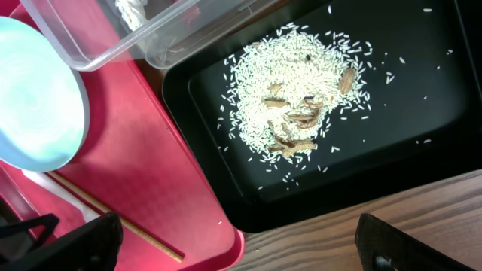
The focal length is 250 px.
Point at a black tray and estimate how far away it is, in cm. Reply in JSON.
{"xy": [382, 165], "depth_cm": 24.6}
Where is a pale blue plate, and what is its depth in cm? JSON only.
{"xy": [44, 102], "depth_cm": 30.0}
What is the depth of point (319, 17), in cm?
22.0
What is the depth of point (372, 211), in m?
0.262
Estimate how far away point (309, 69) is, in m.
0.232
